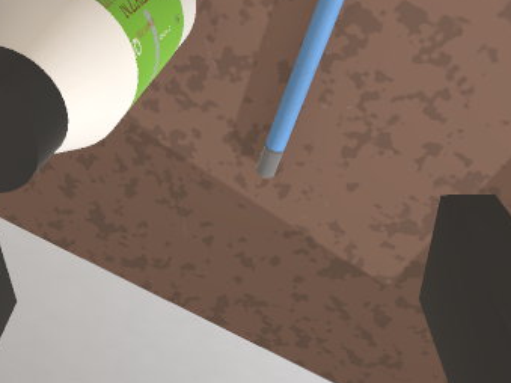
pre-approach gripper alignment for the pen ... 31 mm right / 3 mm up.
left or right from the jaws to the bottle ... Left.
the spot at pixel (502, 175) distance (gripper tips) ... 155 mm.
range to the bottle ... 120 mm.
the spot at pixel (320, 148) left or right of hand ... Right.
